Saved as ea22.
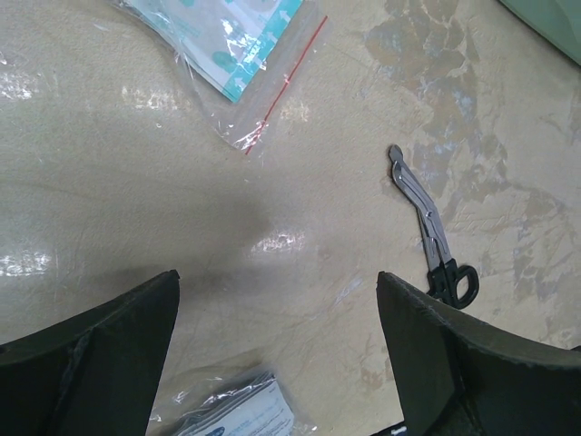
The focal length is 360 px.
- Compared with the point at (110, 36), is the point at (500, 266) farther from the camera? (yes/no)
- Yes.
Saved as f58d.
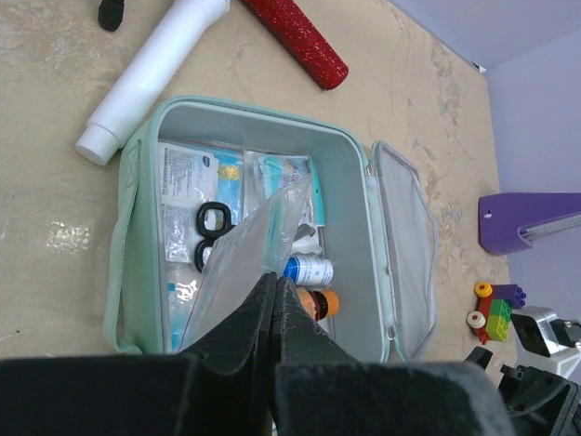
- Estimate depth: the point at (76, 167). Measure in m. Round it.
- 0.29 m.
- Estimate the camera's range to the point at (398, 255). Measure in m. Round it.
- 0.38 m.
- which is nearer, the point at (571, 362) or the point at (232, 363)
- The point at (232, 363).
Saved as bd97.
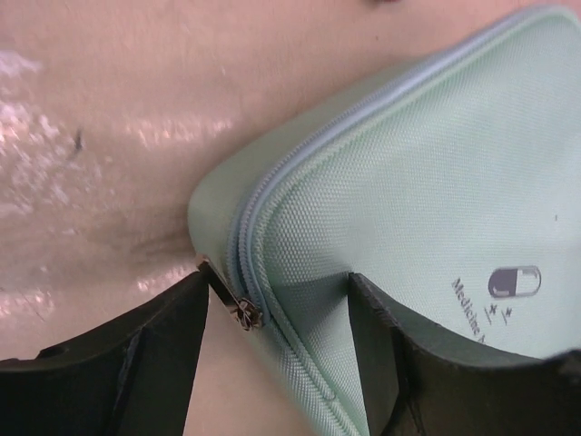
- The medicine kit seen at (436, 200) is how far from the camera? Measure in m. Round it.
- 0.15 m.
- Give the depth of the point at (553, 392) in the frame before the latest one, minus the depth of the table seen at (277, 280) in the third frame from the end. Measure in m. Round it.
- 0.09 m.
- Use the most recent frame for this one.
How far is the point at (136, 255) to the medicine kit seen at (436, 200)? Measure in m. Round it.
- 0.15 m.
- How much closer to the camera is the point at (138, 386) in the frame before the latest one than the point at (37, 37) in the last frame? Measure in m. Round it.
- 0.12 m.
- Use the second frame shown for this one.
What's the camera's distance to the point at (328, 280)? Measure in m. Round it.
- 0.38 m.
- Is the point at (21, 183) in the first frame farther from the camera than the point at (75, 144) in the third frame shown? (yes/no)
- No.
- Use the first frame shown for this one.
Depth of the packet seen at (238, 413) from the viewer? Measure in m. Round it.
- 0.18 m.
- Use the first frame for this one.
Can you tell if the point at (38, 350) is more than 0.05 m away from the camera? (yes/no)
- Yes.
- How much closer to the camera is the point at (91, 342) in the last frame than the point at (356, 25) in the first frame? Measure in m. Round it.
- 0.12 m.
